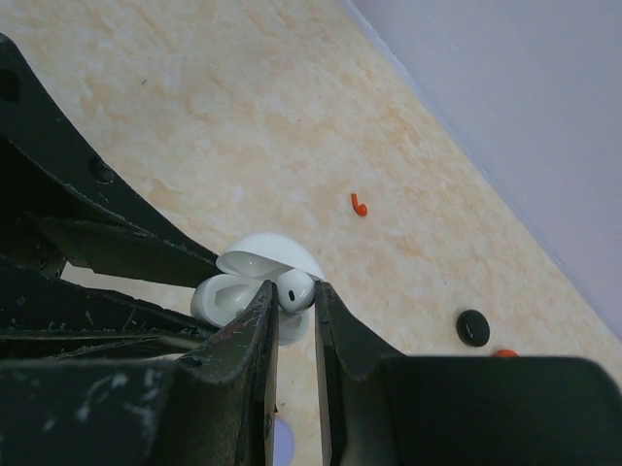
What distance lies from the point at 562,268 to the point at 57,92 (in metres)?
0.79

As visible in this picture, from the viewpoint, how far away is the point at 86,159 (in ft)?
0.37

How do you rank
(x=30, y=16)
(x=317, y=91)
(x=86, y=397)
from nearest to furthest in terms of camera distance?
1. (x=86, y=397)
2. (x=30, y=16)
3. (x=317, y=91)

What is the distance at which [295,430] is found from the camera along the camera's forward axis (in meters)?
0.36

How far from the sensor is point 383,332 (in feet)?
1.45

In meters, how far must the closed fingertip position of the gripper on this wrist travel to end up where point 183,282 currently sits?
0.05

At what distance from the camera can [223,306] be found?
0.14 m

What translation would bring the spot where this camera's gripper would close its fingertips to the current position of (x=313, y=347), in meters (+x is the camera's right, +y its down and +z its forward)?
(0.006, 0.095, 0.245)

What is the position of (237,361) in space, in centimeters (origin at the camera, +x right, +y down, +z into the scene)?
(-1.4, 2.4, 7.3)

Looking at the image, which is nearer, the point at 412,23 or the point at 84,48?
the point at 84,48

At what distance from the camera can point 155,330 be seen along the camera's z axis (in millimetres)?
124

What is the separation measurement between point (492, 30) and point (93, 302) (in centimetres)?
61.6

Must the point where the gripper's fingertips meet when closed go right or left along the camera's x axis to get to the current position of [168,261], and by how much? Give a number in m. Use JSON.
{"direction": "left", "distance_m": 0.050}

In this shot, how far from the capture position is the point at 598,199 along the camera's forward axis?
1.902ft

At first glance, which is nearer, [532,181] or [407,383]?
[407,383]

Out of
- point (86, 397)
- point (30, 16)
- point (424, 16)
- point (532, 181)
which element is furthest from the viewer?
point (532, 181)

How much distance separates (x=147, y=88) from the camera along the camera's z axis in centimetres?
40.5

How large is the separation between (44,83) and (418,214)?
0.46 metres

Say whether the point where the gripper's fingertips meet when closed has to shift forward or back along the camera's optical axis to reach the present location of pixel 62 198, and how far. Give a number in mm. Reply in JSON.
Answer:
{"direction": "back", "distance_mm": 37}

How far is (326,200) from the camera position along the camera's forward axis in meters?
0.47

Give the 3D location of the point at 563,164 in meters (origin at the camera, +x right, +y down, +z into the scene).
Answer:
(0.388, -0.110, 0.580)

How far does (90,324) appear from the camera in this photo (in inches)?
4.23

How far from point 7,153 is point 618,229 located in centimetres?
74.4

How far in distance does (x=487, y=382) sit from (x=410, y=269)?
18.93 inches

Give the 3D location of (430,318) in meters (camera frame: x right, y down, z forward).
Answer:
(0.152, 0.106, 0.486)

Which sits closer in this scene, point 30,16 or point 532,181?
point 30,16

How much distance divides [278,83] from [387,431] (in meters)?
0.51
